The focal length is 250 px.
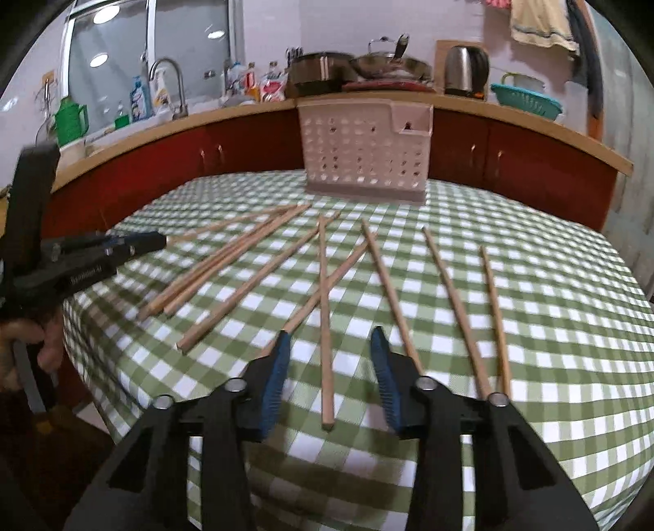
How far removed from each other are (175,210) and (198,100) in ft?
3.899

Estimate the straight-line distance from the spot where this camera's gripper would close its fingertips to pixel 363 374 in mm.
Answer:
31

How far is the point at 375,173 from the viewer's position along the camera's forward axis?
0.317 m

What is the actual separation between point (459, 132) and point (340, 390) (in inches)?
25.95

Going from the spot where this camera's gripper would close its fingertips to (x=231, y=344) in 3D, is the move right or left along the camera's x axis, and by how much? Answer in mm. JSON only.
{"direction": "left", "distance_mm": 68}

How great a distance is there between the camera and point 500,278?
7.78 inches

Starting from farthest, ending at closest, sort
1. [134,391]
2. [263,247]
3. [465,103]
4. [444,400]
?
1. [465,103]
2. [263,247]
3. [134,391]
4. [444,400]

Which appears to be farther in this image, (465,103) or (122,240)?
(465,103)

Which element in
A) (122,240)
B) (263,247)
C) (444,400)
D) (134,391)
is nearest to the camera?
(444,400)

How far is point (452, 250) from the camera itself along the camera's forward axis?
23.7cm

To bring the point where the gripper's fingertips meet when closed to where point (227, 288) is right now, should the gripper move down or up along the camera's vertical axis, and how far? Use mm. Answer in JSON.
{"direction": "up", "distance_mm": 25}

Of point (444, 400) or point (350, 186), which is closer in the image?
point (444, 400)

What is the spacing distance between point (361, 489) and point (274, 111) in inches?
40.01

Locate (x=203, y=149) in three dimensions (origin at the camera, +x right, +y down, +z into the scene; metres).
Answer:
(-0.400, -0.401, 0.654)

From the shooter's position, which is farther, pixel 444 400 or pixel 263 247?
pixel 263 247

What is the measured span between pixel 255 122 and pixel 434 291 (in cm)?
85.8

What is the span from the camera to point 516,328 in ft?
0.496

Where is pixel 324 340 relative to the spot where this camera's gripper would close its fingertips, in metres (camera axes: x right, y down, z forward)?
(-0.004, 0.005, 0.028)

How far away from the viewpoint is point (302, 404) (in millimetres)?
125

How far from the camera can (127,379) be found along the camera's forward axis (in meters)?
0.130

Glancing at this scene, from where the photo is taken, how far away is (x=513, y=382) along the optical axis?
11.7cm

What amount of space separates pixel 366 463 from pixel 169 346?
0.517 ft

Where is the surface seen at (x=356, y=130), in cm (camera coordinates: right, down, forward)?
(3.5, -18.8, 28.7)

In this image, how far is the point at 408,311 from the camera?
17.6 centimetres

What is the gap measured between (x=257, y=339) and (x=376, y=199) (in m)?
0.258

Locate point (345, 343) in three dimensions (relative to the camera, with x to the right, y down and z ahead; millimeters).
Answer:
(11, 44, 158)

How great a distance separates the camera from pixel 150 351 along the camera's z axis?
15.2 cm
